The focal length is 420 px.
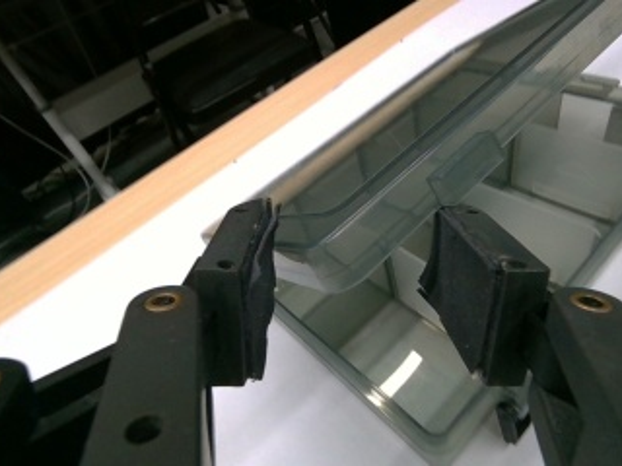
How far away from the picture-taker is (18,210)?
1.346 metres

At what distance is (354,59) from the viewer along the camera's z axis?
456mm

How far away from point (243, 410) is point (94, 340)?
10.7cm

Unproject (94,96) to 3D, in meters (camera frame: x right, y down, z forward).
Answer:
(-0.703, -0.445, 1.385)

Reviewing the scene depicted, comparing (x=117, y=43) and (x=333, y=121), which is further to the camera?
(x=117, y=43)

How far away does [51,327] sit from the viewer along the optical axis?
255 mm

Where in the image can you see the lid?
(418, 136)

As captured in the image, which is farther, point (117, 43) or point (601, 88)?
point (117, 43)

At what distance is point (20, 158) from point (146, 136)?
0.492 meters

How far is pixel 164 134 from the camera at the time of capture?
6.042ft

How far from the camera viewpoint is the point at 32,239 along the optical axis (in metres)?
1.517

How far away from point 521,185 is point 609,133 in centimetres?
5.3

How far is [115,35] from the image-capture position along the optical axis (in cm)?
154.6

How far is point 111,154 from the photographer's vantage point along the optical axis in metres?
1.838

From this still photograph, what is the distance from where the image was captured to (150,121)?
6.295 ft

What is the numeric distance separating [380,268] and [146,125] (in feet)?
6.458

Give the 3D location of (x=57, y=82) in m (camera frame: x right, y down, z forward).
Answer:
(-0.954, -0.568, 1.608)

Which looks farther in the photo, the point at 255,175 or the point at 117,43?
the point at 117,43
